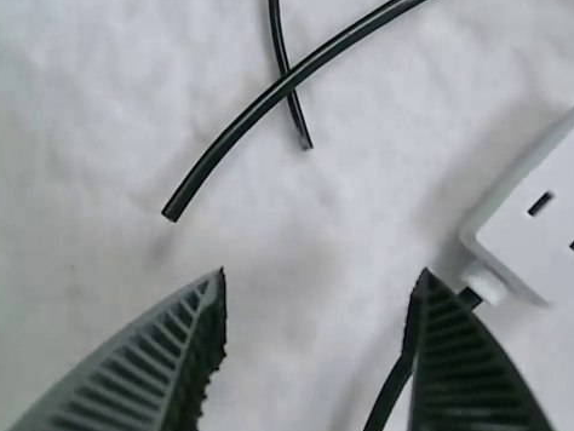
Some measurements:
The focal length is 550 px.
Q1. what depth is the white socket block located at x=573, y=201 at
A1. Approx. 14.4 cm.

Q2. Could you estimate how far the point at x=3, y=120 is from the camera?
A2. Approx. 17.8 cm.

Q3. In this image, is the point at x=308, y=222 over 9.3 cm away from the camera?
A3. Yes.

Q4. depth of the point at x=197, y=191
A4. Approx. 16.6 cm.

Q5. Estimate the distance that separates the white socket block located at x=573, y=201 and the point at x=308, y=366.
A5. Approx. 8.3 cm.

